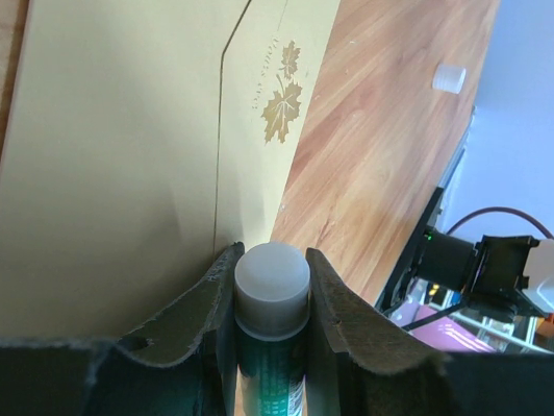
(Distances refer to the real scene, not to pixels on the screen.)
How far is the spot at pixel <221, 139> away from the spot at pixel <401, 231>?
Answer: Going straight from the spot at pixel <221, 139> to the spot at pixel <401, 231> covers 36.1 cm.
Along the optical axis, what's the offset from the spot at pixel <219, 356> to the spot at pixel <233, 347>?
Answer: Seen from the camera, the spot at pixel <233, 347> lies further off than the spot at pixel <219, 356> by about 3.2 cm.
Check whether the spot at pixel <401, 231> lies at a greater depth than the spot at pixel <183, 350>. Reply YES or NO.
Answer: YES.
